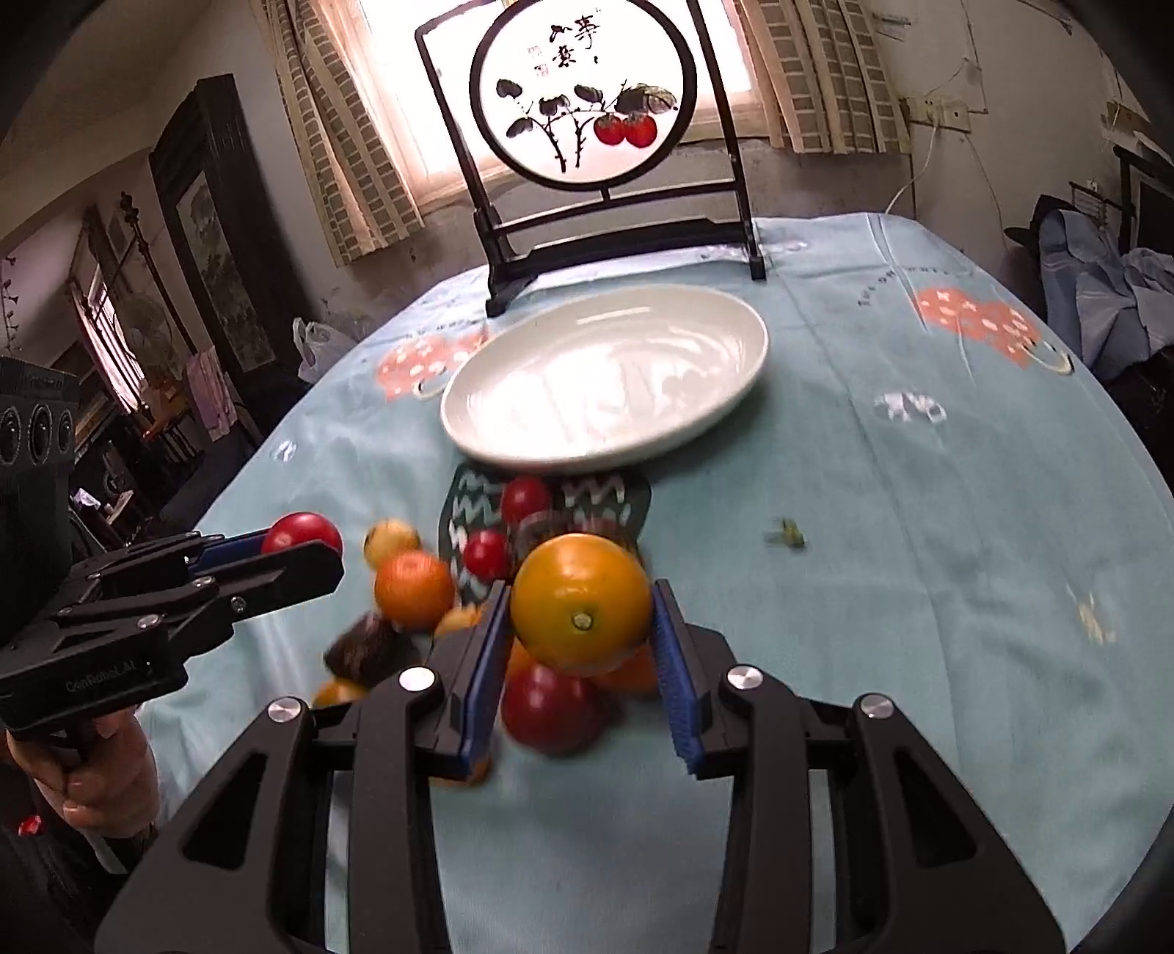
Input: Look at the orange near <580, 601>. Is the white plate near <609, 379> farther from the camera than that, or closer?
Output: Farther.
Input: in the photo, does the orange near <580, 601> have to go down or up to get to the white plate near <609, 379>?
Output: Up.
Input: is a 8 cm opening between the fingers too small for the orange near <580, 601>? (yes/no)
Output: No.
